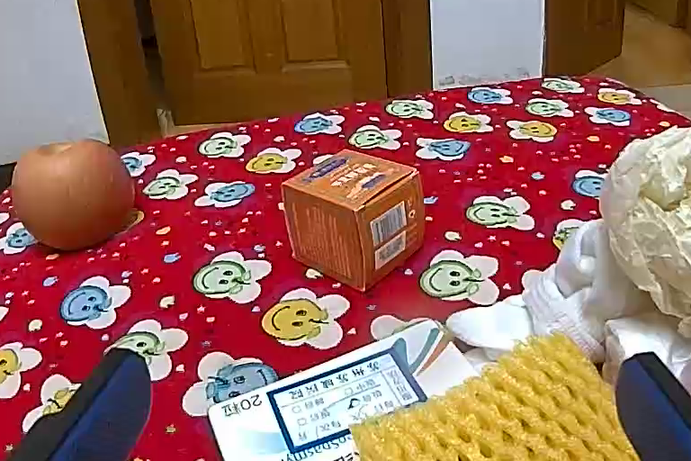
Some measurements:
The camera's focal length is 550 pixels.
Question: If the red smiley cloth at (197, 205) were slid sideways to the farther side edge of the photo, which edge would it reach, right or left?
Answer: right

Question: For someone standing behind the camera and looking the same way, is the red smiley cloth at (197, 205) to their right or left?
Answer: left

